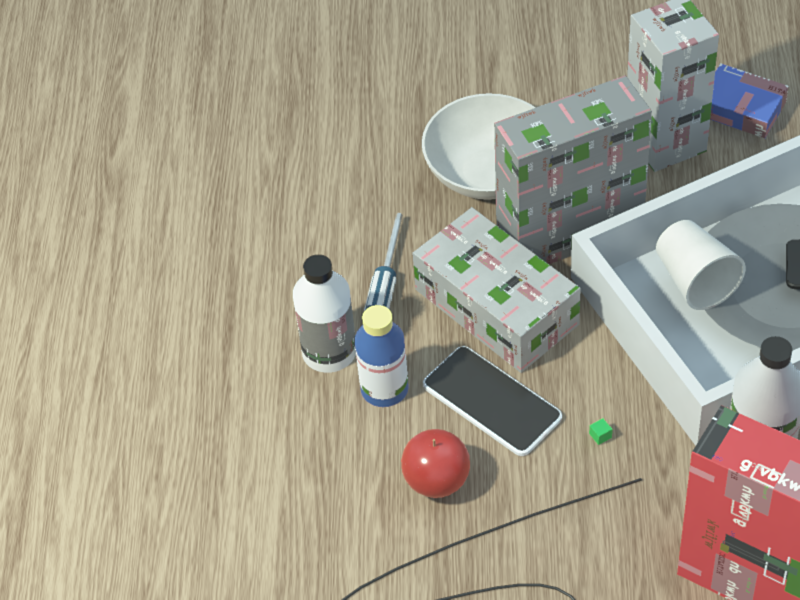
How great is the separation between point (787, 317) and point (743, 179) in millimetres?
168

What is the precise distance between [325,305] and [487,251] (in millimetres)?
204

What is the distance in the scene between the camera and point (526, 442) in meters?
2.00

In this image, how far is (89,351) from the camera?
2.12 metres

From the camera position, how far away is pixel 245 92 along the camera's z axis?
2350mm

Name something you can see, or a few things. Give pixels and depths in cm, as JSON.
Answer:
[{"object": "box", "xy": [496, 289], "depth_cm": 205.4}, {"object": "screwdriver", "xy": [384, 274], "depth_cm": 212.8}]

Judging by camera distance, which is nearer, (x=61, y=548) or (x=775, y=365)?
(x=775, y=365)

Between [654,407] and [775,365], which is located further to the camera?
[654,407]

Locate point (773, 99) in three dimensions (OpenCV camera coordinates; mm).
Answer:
(441, -236, 2256)

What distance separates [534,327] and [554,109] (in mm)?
233

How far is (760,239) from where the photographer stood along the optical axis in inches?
84.65

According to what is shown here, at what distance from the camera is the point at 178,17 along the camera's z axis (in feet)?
8.00

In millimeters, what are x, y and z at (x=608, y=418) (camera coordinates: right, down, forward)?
(221, 125, 2024)

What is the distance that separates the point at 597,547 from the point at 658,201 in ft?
1.34

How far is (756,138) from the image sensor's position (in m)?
2.26

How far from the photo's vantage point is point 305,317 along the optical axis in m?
2.01

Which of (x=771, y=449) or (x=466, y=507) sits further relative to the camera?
(x=466, y=507)

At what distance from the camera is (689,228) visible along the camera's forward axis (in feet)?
6.80
